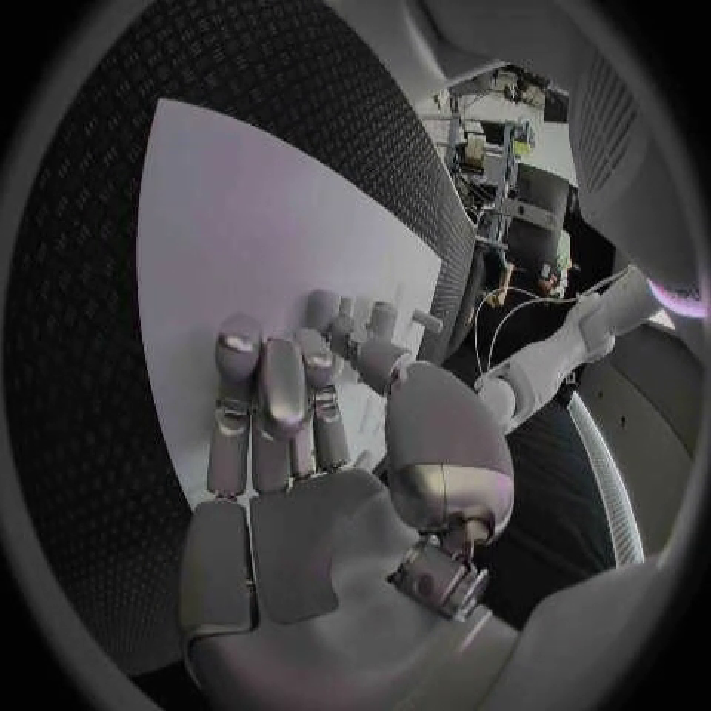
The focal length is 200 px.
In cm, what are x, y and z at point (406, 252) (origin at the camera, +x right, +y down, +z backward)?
(6.7, -9.6, -21.8)

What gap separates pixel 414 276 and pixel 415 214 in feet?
0.224

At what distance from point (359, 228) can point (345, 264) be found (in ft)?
0.086

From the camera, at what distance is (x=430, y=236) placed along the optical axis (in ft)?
0.861

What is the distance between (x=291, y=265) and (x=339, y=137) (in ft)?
0.261

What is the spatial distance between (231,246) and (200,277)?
0.020 meters

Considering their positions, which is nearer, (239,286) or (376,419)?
(239,286)

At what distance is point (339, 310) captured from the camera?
155 millimetres

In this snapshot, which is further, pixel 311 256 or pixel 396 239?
pixel 396 239

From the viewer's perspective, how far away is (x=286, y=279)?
11.5cm

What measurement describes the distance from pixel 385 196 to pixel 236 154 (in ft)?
0.435

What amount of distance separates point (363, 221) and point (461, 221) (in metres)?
0.374

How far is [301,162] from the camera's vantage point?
0.093m

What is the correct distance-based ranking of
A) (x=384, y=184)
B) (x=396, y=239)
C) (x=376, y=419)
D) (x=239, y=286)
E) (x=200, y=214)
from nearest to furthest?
(x=200, y=214) < (x=239, y=286) < (x=384, y=184) < (x=396, y=239) < (x=376, y=419)

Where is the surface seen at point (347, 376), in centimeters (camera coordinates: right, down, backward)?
(-0.3, 1.9, -20.0)

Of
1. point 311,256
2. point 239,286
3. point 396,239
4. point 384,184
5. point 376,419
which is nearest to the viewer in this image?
point 239,286

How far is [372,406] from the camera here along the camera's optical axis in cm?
28.3

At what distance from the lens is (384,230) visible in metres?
0.174

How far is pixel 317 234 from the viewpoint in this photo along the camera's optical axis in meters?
0.121

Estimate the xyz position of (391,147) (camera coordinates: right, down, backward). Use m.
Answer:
(0.038, -0.150, -0.142)

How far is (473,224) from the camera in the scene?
479 mm

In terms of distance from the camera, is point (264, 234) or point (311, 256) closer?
point (264, 234)

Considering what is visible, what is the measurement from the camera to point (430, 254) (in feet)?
0.921
